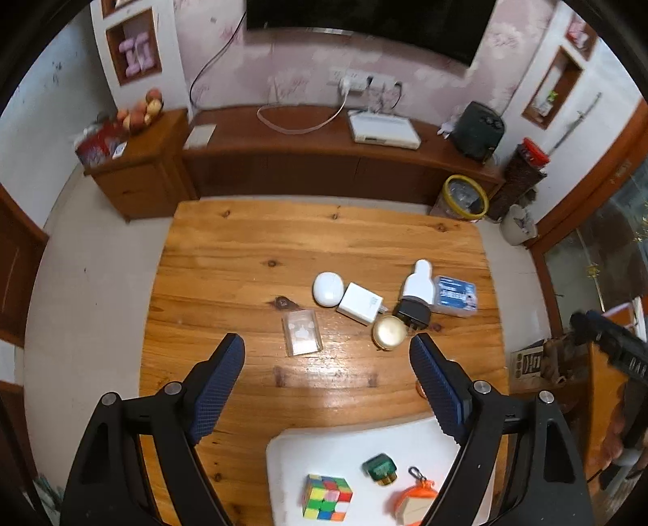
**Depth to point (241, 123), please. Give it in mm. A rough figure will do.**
998 millimetres.

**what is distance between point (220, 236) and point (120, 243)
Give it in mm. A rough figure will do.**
1161 millimetres.

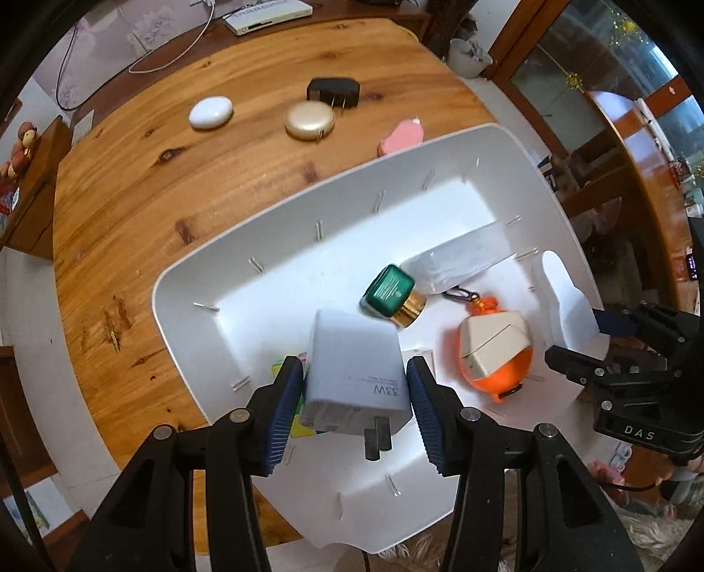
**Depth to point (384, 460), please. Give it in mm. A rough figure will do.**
217 millimetres.

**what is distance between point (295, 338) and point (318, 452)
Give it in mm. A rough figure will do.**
107 millimetres.

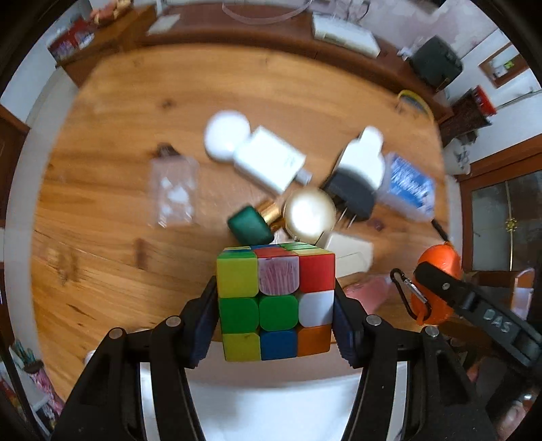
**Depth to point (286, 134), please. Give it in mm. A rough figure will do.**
209 millimetres.

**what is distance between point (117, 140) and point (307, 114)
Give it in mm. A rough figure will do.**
226 millimetres.

